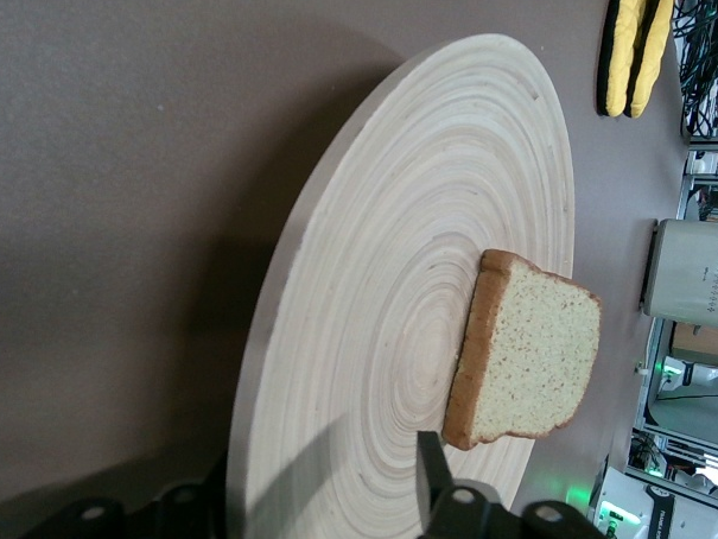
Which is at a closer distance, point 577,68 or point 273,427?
point 273,427

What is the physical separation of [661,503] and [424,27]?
45.05 inches

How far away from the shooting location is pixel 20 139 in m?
0.101

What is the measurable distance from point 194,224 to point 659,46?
0.602m

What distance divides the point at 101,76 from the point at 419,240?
12.5cm

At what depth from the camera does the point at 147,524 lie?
10.9 centimetres

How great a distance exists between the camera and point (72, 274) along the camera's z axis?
11.3 cm

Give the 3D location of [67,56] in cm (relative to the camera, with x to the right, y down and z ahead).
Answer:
(-6.6, -4.8, 10.6)

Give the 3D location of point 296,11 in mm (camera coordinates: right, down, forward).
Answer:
(-21, -86, 155)

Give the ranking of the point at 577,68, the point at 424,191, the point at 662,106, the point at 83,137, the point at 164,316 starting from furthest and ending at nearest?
the point at 662,106
the point at 577,68
the point at 424,191
the point at 164,316
the point at 83,137

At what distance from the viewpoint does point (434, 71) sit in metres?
0.154

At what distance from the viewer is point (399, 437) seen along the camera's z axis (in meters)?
0.208

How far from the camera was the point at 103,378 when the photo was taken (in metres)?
0.123

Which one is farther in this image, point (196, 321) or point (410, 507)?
point (410, 507)

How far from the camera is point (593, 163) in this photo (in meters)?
0.516

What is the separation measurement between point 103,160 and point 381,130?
75mm

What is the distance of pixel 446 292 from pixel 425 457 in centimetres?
10.4

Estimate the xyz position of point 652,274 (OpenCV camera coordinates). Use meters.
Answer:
(0.702, 0.013, 1.079)

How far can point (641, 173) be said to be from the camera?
814mm

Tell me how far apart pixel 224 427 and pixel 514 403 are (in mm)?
182

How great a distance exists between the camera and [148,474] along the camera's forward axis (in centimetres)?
13.7

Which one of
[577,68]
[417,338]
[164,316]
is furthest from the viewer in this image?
[577,68]

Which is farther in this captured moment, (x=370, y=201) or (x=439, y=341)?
(x=439, y=341)
